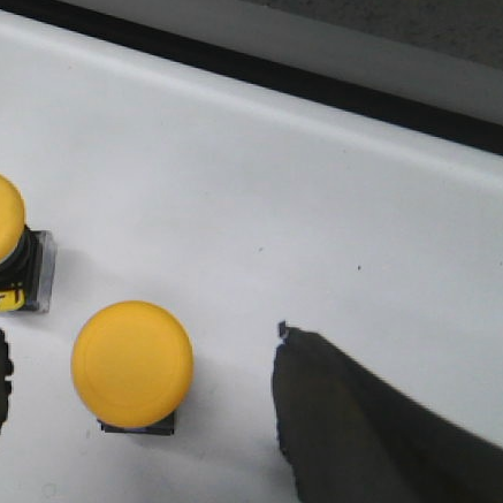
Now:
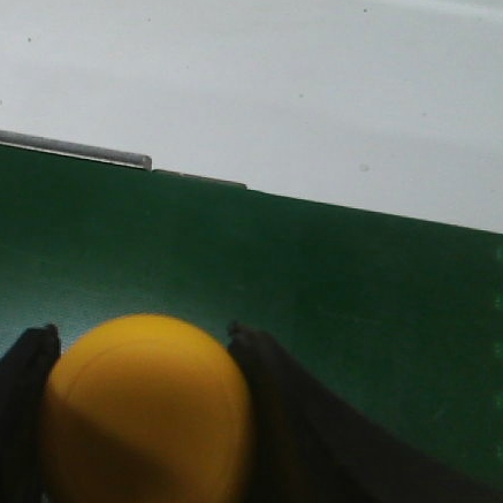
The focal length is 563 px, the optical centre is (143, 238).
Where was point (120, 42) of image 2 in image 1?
[467, 286]
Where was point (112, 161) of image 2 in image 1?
out of view
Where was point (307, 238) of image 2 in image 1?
out of view
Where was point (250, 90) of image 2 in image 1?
out of view
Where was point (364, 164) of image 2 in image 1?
out of view
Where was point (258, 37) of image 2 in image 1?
out of view
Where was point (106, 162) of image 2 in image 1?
out of view
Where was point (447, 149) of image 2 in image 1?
out of view
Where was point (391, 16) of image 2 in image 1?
out of view
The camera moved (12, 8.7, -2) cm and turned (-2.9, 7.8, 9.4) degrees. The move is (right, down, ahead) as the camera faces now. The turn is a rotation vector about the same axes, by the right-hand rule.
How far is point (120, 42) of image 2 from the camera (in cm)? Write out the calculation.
Match in image 1: (467, 286)
Lens distortion: small
Corrected for the turn = (467, 286) rotated by (2.9, -7.8, -9.4) degrees = (373, 211)
Disparity in x = 373 − 120 = 253 px
Pixels from centre = 373 − 143 = 230 px
Depth = (focal length × move right − pixels from centre × move ahead) ÷ disparity = (563 × 12 − 230 × (-2)) ÷ 253 = (6756 − (-460)) ÷ 253 = 7216 ÷ 253 = 28.5 cm
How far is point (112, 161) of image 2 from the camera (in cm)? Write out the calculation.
Match in image 1: out of view, so can't triangulate
Depth ≈ 18.9 cm
